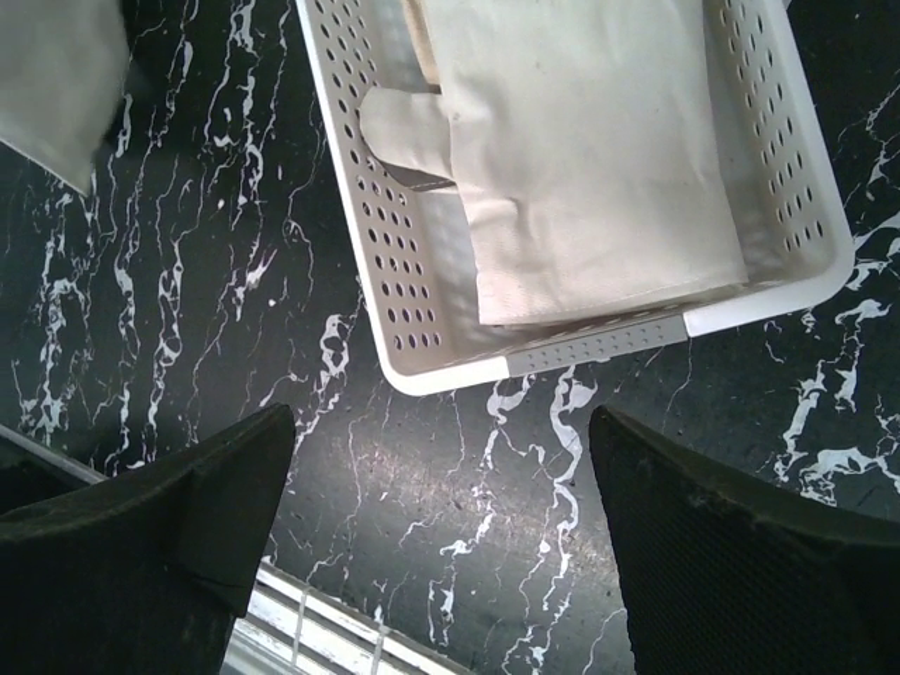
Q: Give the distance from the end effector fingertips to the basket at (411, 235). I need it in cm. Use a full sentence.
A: The gap from the gripper tips to the basket is around 20.6 centimeters.
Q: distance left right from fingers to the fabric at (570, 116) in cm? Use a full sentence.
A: Centering the tool tip on the fabric at (570, 116) calls for a sideways translation of 6.2 centimeters right.
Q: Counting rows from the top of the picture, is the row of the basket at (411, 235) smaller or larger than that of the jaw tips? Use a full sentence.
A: The row number is smaller for the basket at (411, 235).
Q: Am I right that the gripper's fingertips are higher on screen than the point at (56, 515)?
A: Yes.
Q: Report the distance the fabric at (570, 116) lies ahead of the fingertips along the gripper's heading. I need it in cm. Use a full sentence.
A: Measured along the approach axis, the fingertips are short of the fabric at (570, 116) by 18.3 centimeters.
